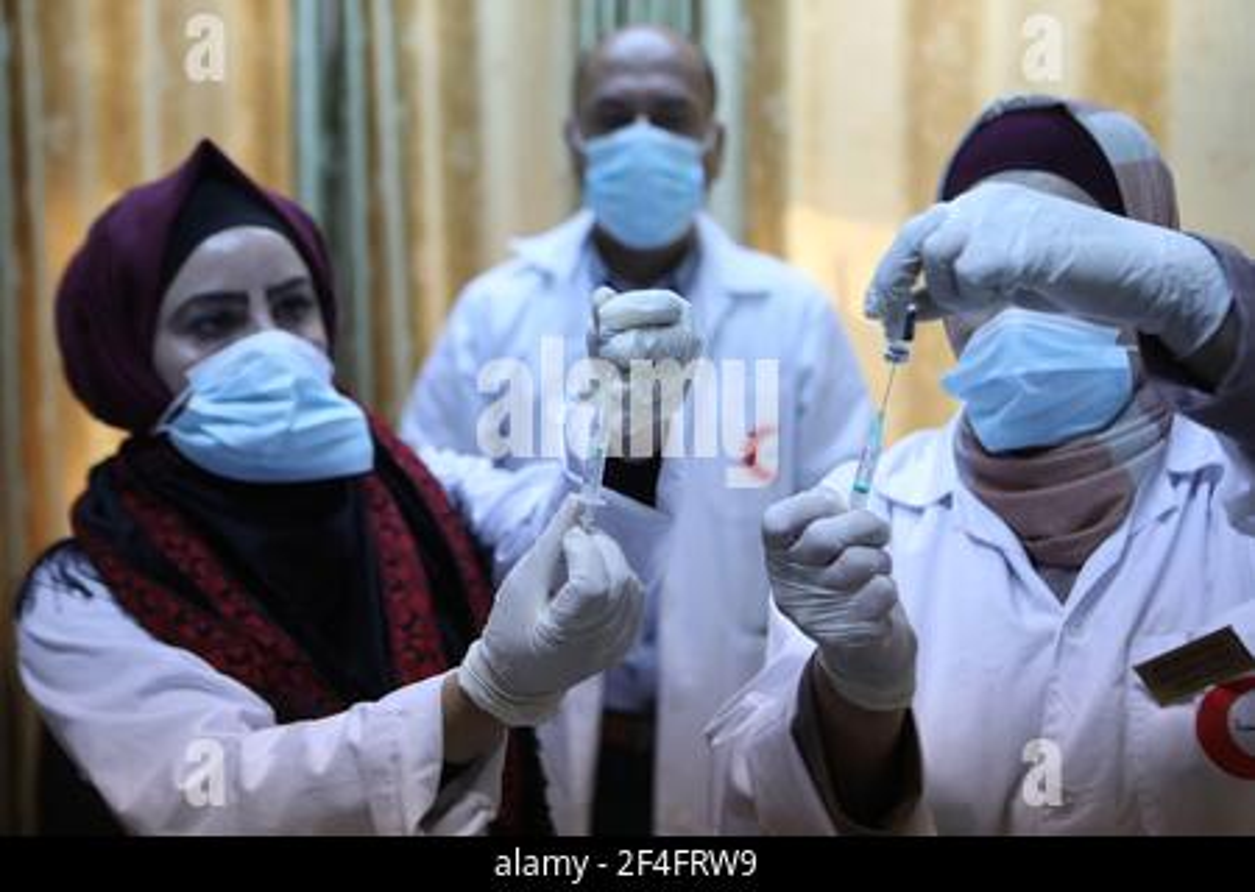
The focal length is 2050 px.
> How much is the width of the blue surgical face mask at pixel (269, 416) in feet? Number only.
0.5
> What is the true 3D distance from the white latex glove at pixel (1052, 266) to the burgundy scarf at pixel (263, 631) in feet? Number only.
2.2
